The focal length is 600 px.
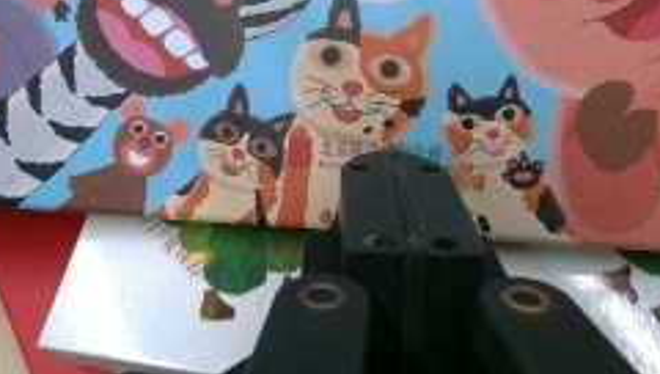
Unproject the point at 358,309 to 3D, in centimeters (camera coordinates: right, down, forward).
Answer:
(0.3, 1.2, 6.2)

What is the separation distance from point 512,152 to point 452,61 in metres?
0.02

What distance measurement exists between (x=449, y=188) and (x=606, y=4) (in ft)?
0.13

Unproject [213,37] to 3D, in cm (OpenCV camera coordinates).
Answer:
(-1.9, -2.5, 9.7)

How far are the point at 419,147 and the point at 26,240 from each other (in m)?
0.10

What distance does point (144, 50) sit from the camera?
98mm

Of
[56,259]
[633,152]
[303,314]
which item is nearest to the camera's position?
[303,314]

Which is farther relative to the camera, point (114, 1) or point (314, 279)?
point (114, 1)

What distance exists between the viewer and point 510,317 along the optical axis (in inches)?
2.46

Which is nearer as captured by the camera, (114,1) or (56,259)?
(114,1)

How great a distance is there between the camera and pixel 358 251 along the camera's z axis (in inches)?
2.69

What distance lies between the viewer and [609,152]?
0.304ft

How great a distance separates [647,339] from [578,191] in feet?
0.11

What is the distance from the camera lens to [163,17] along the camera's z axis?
0.319ft

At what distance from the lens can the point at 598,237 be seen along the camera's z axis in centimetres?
10.2

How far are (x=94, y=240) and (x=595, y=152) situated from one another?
0.10 meters

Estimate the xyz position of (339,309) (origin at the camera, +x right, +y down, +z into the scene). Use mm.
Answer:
(1, 13, 62)

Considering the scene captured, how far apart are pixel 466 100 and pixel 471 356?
4.1 cm

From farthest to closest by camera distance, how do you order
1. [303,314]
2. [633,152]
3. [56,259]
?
1. [56,259]
2. [633,152]
3. [303,314]

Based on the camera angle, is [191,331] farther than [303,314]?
Yes

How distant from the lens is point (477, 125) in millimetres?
94

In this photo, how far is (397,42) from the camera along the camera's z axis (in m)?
0.09

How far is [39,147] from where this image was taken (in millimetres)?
101
